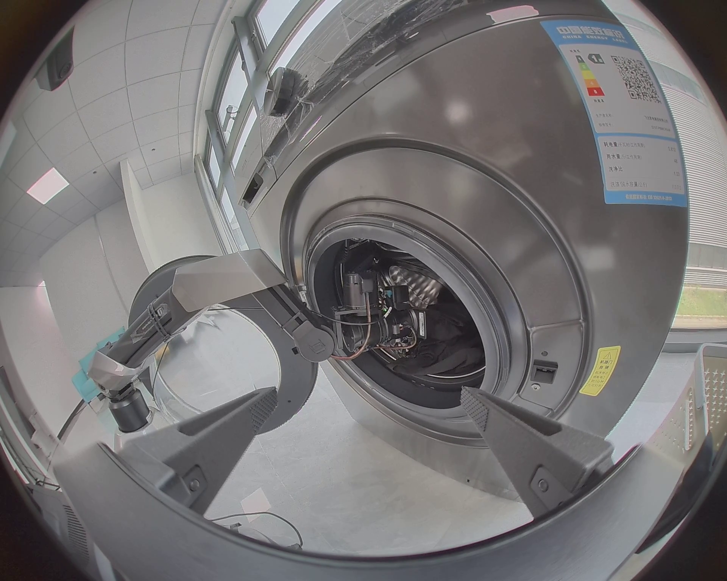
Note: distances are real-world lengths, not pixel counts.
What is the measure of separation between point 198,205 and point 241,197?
3.895 metres

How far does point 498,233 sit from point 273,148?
26.3 cm

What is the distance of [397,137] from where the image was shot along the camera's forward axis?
120 mm

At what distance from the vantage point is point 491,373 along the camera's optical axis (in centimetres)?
16.5

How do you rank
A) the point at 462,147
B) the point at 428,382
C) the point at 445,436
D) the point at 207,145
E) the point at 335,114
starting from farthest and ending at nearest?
the point at 207,145
the point at 428,382
the point at 445,436
the point at 335,114
the point at 462,147

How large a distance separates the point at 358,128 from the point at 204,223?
4110 millimetres

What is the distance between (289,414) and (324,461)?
280 mm

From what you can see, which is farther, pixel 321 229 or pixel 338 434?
pixel 338 434

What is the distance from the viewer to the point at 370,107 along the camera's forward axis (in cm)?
11.6

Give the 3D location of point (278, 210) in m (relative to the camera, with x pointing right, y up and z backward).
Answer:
(-0.134, 0.124, -0.280)

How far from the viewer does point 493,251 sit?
122 millimetres

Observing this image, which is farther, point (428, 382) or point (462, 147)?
point (428, 382)

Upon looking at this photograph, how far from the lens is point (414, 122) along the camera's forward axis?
0.106 m

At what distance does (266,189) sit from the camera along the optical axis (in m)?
0.270

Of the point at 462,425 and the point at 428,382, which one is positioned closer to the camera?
the point at 462,425

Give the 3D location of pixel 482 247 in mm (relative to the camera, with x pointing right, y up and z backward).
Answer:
(85, 30, -127)

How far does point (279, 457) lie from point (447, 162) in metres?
0.890

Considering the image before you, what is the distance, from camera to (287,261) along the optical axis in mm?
350

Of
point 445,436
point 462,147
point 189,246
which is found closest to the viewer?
point 462,147

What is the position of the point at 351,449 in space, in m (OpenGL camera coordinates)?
(-0.039, -0.515, -0.525)

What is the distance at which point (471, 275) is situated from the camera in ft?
0.466

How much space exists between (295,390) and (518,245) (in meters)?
0.466

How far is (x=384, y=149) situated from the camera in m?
0.132
